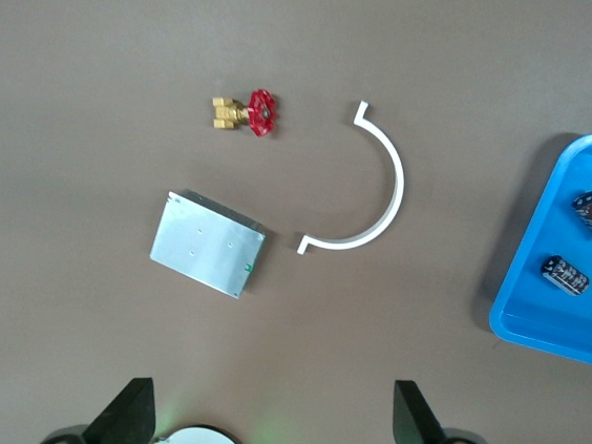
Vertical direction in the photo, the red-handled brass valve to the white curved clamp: down.
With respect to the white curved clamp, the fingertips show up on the left side of the frame.
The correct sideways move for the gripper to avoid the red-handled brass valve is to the right.
